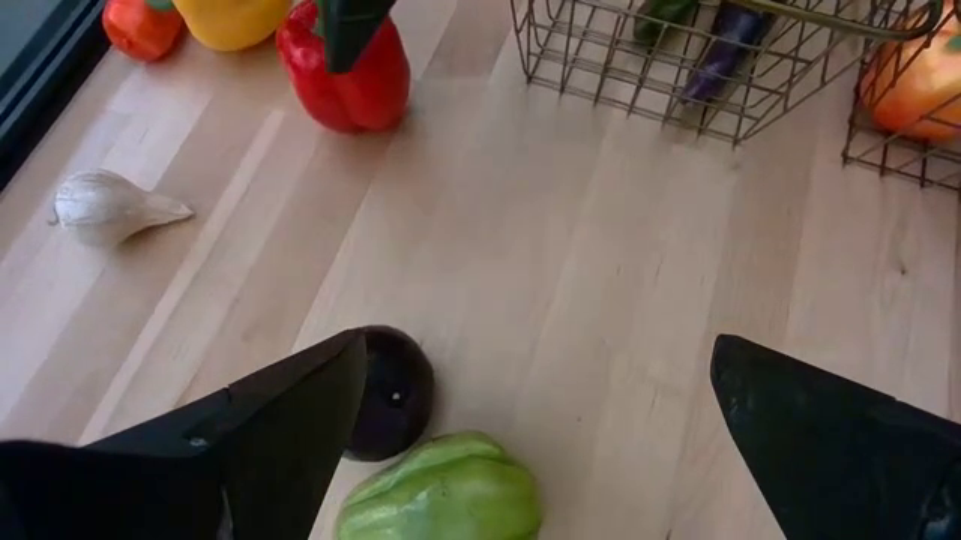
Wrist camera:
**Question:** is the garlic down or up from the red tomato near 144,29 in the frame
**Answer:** down

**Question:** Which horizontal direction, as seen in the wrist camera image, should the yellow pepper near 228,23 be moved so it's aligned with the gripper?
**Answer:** right

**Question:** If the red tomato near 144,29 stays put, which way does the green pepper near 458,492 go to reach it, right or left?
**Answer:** left

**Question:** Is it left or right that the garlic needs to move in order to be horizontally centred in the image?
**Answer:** right

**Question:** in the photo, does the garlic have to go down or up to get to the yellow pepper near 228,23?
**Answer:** up

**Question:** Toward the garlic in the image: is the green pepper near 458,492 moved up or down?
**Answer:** up

